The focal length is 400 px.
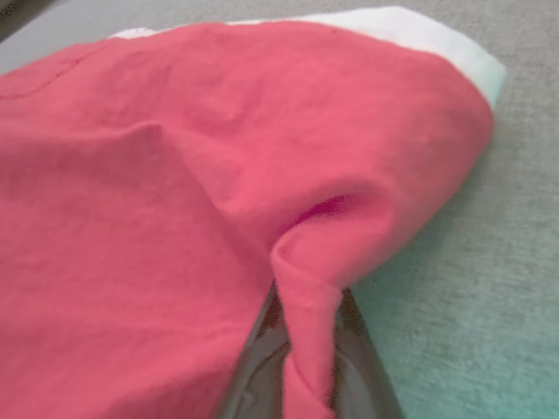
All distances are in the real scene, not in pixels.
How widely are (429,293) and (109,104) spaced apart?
10.5cm

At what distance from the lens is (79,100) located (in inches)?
4.94

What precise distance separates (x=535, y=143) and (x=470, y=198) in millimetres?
23

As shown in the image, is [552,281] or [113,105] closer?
[552,281]

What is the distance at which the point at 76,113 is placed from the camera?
0.123m

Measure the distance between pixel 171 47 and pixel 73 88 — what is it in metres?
0.033

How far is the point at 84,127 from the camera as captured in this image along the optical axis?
12.0 cm

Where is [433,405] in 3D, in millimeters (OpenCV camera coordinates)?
(30, 38, 73)

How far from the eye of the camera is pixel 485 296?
8.1 centimetres

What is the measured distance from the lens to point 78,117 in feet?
0.401

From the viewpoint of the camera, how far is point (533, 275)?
0.260 feet

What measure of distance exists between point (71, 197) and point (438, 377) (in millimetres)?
104

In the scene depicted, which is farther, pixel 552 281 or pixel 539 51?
pixel 539 51

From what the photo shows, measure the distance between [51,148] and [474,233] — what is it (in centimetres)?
11.3

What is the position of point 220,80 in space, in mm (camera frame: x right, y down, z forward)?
(-17, -38, 123)

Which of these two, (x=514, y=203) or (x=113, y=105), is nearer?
(x=514, y=203)

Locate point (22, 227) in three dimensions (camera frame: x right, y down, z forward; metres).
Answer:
(-0.069, 0.005, 0.110)

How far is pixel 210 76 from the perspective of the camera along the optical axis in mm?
125

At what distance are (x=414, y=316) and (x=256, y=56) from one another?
3.46 inches

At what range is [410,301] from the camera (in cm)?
8.6

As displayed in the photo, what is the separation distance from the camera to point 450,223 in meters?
0.094
